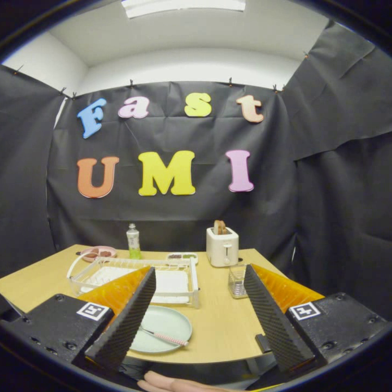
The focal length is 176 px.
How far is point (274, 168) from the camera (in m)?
1.098
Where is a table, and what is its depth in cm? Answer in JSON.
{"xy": [219, 326], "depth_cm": 31.1}
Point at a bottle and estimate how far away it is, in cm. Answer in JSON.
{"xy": [133, 241], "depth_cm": 77.4}
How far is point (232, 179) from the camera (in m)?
1.071
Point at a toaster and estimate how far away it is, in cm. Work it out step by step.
Location: (222, 247)
Opposite edges: (206, 246), (238, 246)
Size in pixels = 238 − 206 = 32 px
True size ≈ 13.7 cm
Depth = focal length × true size / size in pixels = 176 × 13.7 / 32 = 75.3 cm
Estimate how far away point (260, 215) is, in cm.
109.6
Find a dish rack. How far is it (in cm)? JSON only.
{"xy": [171, 282], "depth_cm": 55.5}
